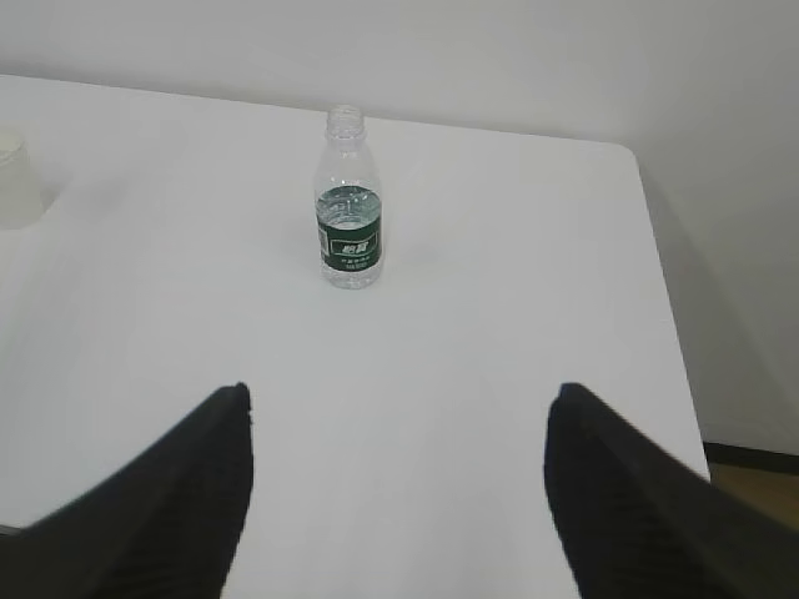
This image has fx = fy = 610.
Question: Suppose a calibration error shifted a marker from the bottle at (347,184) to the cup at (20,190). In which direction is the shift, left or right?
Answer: left

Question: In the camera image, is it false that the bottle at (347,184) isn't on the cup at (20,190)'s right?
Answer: yes

